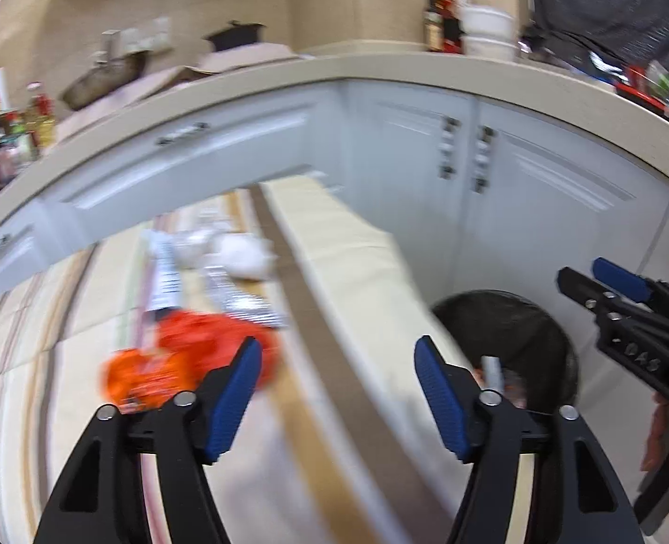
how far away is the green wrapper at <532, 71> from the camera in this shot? no green wrapper visible
The cloth-covered table at <352, 267> is how far from the camera? 9.8 inches
Where in the image do you see a bright orange wrapper, and how far from the camera (in inches)? <188, 365>, 5.8 inches
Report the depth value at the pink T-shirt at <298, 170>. not in view
